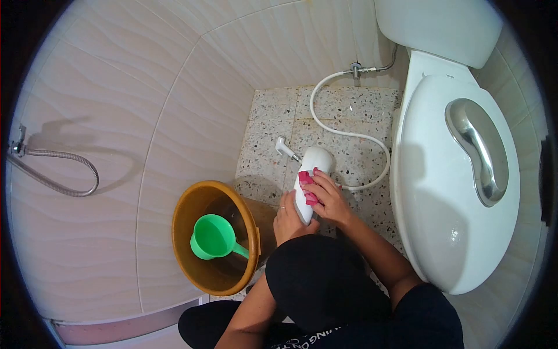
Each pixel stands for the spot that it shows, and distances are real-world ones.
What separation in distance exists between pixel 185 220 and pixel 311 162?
0.46m

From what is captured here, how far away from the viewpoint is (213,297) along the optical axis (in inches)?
31.72

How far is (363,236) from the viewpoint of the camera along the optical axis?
37.4 cm

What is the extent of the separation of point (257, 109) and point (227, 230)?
0.62 meters

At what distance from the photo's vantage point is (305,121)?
76.6cm

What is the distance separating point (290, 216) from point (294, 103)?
0.61 metres

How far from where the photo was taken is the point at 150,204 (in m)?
0.45

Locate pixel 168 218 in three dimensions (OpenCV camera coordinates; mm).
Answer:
(-379, 127, 510)

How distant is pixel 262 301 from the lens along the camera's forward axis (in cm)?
30.7

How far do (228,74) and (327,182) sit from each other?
2.186 feet

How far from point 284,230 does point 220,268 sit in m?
0.32

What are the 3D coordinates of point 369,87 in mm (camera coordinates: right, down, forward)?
(402, -423, 656)

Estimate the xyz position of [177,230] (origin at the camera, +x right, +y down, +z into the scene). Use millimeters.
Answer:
(-357, 172, 533)

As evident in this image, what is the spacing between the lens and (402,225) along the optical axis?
0.24 m

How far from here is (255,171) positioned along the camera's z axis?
0.82m

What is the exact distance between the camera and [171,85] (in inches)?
17.87

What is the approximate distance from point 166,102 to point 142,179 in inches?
10.20

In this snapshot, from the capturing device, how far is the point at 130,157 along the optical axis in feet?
1.27
